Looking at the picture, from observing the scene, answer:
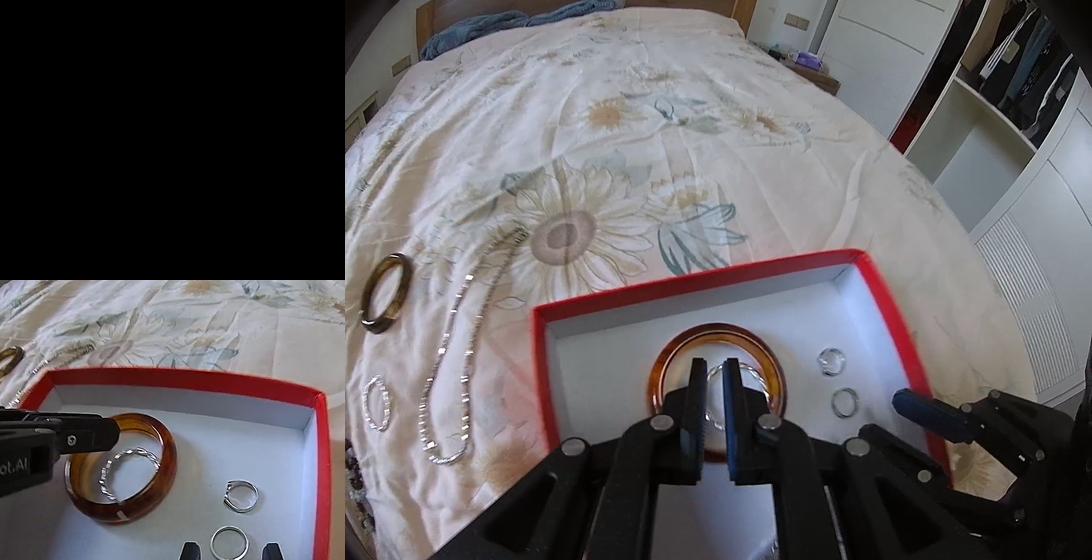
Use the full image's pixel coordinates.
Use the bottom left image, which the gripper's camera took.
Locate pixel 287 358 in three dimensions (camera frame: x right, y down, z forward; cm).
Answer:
(9.5, -5.7, 22.2)

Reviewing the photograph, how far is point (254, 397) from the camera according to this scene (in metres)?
0.169

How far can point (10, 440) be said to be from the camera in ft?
0.243

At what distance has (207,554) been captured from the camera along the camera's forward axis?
0.437 ft

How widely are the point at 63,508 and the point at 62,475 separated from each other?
26 millimetres

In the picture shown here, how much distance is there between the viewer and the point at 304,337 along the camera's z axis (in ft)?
0.810

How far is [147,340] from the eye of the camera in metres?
0.276

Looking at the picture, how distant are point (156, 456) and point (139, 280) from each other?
1.286 feet

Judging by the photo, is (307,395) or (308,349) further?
(308,349)

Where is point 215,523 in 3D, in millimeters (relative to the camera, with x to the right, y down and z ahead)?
(23, 57, 143)

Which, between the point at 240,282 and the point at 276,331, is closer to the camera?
the point at 276,331

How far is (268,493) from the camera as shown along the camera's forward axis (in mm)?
149

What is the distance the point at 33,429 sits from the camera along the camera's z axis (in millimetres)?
97

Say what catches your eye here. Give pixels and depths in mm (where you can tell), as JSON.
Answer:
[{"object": "amber bangle", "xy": [152, 507]}, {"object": "red box", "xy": [319, 461], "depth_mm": 126}]

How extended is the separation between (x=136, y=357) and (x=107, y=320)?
0.388ft

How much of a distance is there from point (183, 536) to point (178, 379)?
96mm

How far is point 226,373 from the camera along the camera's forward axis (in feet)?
0.541

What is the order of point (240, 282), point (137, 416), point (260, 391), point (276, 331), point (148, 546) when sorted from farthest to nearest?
point (240, 282)
point (276, 331)
point (137, 416)
point (260, 391)
point (148, 546)
